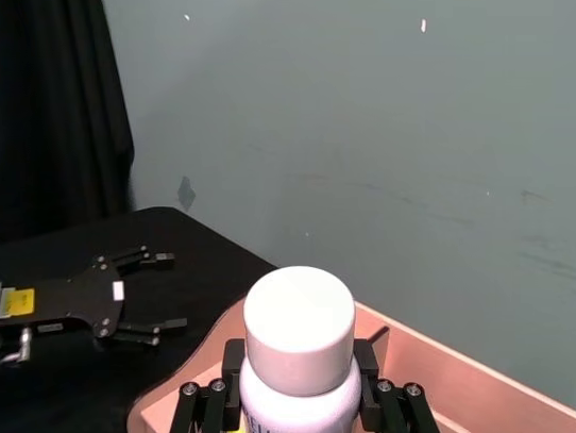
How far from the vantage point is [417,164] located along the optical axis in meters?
0.47

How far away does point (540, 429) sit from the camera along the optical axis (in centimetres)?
27.7

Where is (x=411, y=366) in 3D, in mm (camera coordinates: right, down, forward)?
(100, 121, 338)

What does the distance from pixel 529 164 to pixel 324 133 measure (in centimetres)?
24.7

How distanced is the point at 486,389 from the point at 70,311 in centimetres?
32.9

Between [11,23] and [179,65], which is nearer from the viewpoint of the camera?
[179,65]

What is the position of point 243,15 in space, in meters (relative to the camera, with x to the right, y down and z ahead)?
(-0.063, -0.288, 0.600)

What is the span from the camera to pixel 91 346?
499 millimetres

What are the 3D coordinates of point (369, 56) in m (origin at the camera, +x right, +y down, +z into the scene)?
(0.091, -0.179, 0.472)

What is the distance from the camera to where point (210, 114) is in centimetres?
72.6

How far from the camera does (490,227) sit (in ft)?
1.39

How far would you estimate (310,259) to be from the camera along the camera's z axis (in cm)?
63.8

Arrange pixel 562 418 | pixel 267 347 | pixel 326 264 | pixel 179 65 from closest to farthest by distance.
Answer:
pixel 267 347, pixel 562 418, pixel 326 264, pixel 179 65

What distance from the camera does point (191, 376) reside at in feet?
1.13

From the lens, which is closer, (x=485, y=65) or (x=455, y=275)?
(x=485, y=65)

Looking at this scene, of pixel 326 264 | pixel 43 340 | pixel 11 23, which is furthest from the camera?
pixel 11 23

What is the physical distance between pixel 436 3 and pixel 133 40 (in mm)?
661

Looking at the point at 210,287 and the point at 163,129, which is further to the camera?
the point at 163,129

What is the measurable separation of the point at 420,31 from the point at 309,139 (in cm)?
19.9

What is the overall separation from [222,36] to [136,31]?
0.961ft

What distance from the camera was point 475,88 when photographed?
399 millimetres

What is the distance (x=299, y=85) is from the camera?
560 mm

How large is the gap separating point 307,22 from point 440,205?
276 millimetres
